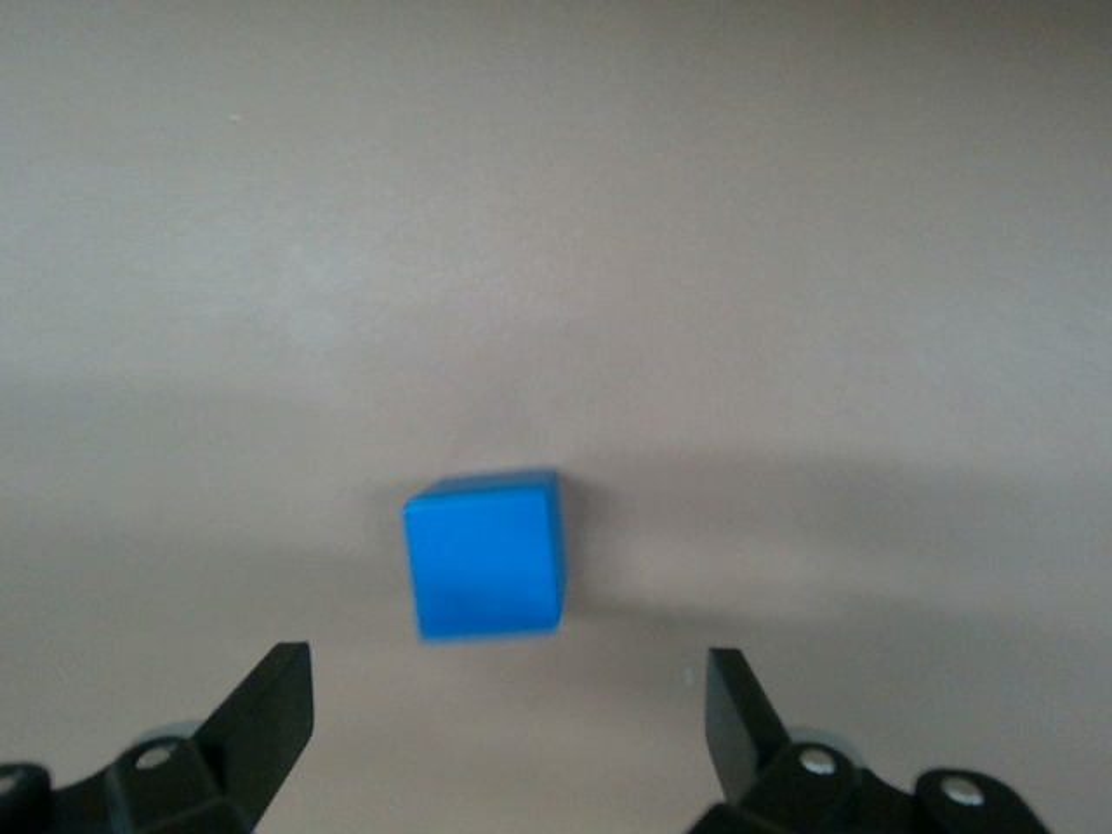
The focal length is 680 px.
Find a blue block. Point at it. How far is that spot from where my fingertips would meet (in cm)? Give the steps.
Where the fingertips would meet: at (516, 664), depth ~ 16.4 cm
Blue block: at (483, 537), depth ~ 22.5 cm
Ahead = object depth - fingertip depth = 22.5 - 16.4 = 6.1 cm
Right of the fingertips ~ -1.5 cm
Down from the fingertips ~ -2.0 cm
Total distance = sqrt(ahead**2 + right**2 + down**2) = sqrt(6.1**2 + (-1.5)**2 + (-2.0)**2) = 6.6 cm
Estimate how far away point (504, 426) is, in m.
0.271
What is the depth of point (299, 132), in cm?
26.7
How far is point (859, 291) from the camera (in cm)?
25.8
